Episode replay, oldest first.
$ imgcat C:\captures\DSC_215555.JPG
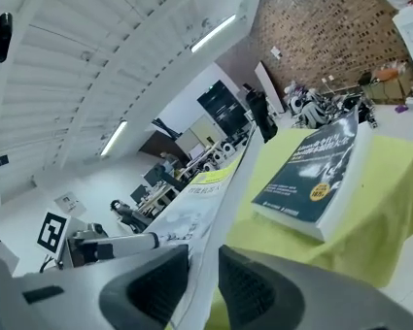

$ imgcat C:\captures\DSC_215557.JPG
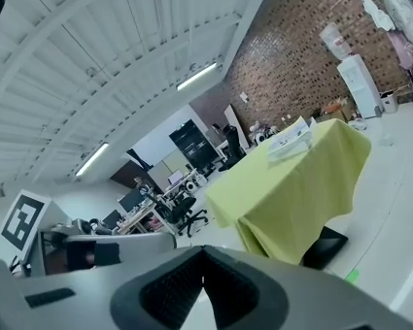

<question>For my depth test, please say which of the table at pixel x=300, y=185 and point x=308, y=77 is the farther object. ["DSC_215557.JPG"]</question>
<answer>Point x=308, y=77.</answer>
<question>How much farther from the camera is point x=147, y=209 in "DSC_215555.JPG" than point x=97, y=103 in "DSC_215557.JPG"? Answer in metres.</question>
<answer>0.82m.</answer>
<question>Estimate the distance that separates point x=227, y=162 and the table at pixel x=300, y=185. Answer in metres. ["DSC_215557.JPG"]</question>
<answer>Approx. 2.34m.</answer>
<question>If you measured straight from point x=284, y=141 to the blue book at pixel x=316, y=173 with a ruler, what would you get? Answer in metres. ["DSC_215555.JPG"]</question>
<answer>Approx. 0.38m.</answer>
